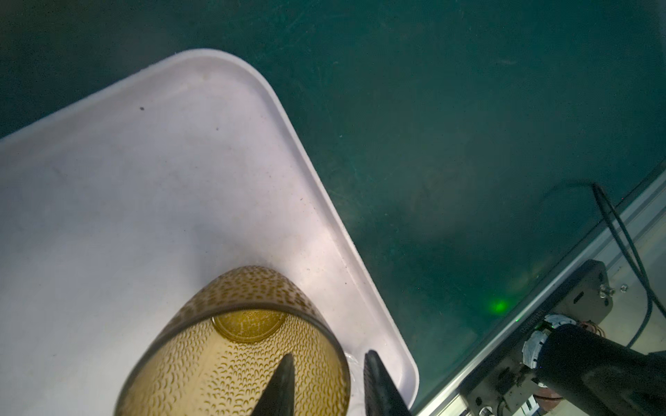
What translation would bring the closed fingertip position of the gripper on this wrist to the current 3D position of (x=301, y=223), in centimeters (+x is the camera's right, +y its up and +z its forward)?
(-1.7, 5.4, 5.8)

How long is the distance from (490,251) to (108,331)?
0.280 metres

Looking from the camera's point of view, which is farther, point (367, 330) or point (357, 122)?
point (367, 330)

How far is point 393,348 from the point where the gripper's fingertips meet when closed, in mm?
115

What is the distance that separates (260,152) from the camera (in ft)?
0.453

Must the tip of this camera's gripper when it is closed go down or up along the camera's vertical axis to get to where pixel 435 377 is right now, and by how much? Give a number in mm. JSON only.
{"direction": "down", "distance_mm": 75}

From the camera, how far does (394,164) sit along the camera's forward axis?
0.547 ft

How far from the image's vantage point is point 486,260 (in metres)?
0.207

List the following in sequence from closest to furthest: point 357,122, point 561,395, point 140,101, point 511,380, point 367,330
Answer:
point 140,101
point 357,122
point 367,330
point 561,395
point 511,380

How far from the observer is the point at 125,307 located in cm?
13.0

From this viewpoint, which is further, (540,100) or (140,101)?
(540,100)

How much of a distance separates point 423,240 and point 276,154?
125 mm

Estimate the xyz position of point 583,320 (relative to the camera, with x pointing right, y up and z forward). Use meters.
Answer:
(0.271, -0.089, 0.246)

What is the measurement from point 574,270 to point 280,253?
0.301 meters

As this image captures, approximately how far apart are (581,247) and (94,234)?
0.406 meters

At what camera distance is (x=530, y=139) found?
0.656ft

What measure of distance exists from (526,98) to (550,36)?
4.8 centimetres

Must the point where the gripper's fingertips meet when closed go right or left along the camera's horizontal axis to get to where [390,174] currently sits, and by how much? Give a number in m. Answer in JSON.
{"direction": "right", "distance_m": 0.045}

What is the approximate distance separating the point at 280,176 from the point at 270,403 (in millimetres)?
109

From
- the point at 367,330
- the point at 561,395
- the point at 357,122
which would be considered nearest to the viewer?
the point at 357,122

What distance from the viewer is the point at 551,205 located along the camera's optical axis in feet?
0.724

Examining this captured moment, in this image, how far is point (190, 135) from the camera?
0.126 m

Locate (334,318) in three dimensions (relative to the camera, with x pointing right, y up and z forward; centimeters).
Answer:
(0.4, -6.1, 16.9)

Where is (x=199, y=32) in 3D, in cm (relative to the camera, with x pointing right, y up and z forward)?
(-6.8, 9.7, 12.3)

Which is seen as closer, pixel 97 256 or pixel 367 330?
pixel 97 256

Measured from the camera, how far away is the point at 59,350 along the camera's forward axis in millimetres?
125

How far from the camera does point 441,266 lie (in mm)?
193
